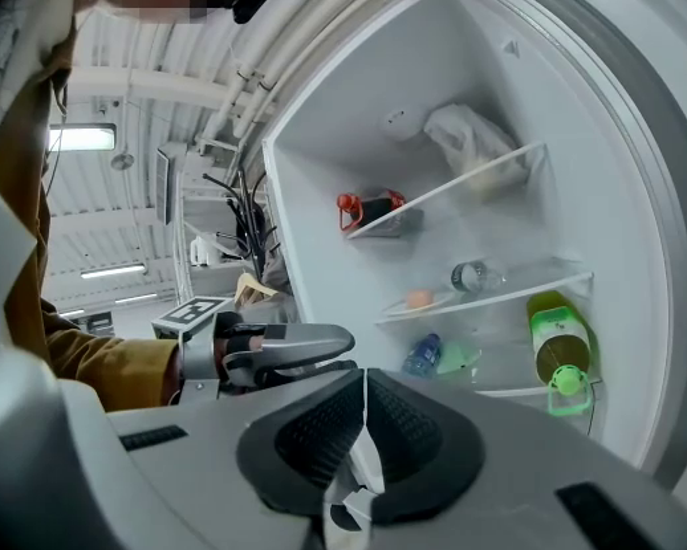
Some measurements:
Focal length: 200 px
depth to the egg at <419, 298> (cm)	38
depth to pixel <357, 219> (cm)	40
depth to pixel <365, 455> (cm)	31
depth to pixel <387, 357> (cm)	44
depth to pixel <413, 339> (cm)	52
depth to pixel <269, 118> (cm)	134
